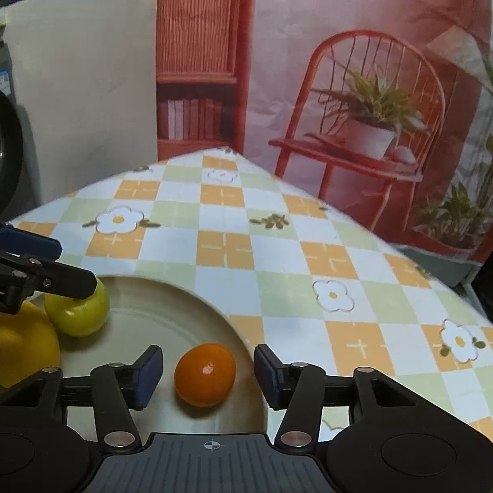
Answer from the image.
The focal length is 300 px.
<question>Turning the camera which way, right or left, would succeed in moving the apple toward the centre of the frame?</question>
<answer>Left</answer>
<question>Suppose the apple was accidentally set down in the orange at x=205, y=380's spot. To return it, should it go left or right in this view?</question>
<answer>Left</answer>
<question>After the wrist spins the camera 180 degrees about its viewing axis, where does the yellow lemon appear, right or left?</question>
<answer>Right</answer>
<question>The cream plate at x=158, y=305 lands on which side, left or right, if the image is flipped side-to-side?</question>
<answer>Right</answer>
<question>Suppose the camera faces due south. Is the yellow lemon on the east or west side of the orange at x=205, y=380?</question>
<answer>East</answer>
